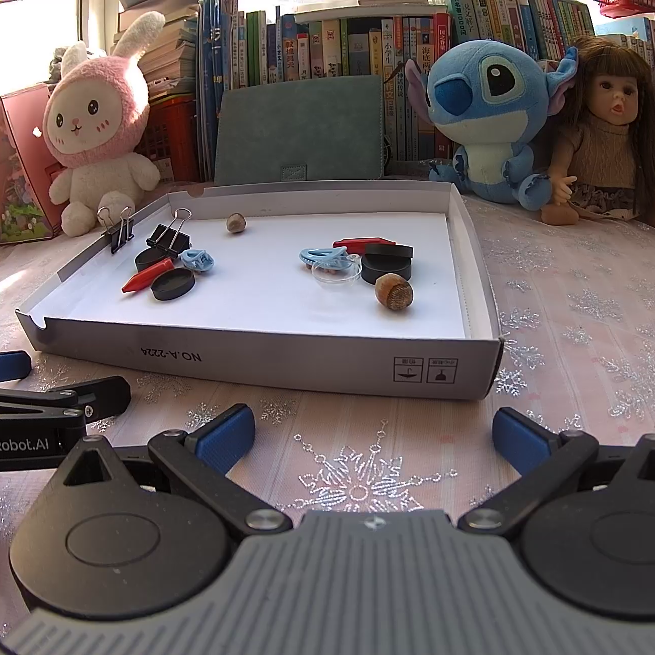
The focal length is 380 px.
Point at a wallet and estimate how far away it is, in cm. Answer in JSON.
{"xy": [320, 128], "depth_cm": 40.6}
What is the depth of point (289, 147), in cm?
41.0
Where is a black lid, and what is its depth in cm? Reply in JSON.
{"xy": [175, 282], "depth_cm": 24.0}
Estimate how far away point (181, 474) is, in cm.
6.6
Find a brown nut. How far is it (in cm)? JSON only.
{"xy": [393, 292], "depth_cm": 20.6}
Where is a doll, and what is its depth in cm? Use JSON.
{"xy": [606, 155], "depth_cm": 33.7}
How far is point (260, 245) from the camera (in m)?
0.290
